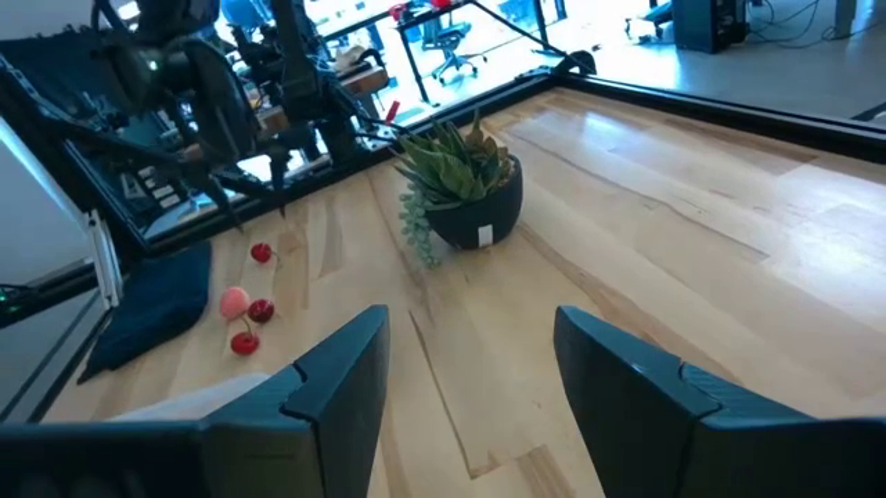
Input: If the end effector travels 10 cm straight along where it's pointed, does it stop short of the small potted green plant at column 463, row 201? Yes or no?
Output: Yes
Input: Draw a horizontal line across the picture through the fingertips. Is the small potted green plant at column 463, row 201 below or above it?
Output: Above
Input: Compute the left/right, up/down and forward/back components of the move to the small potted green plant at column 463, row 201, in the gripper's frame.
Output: Right 0.6 cm, then down 3.6 cm, then forward 26.4 cm
